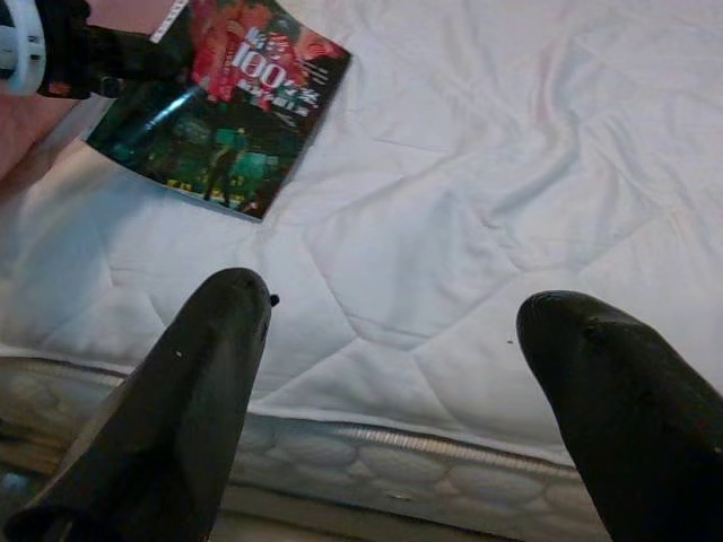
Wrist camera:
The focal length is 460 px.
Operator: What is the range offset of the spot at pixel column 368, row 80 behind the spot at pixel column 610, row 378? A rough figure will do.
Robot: roughly 346 mm
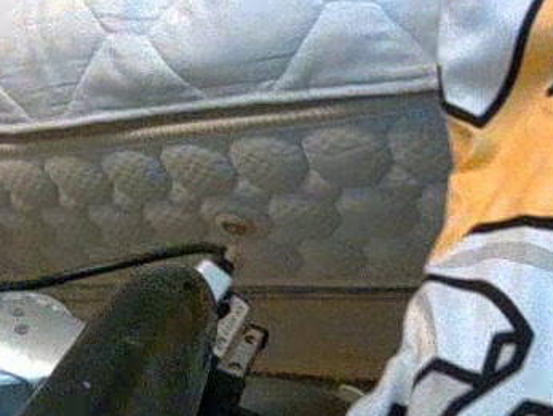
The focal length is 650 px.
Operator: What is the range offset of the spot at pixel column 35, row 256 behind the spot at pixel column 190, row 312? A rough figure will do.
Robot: roughly 740 mm
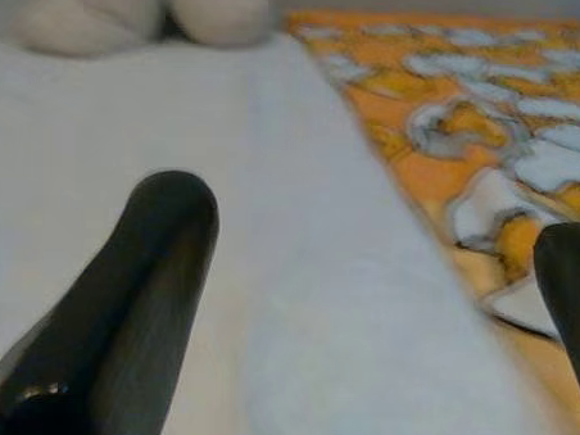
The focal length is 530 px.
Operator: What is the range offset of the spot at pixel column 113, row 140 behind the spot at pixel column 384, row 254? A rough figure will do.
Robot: roughly 199 mm
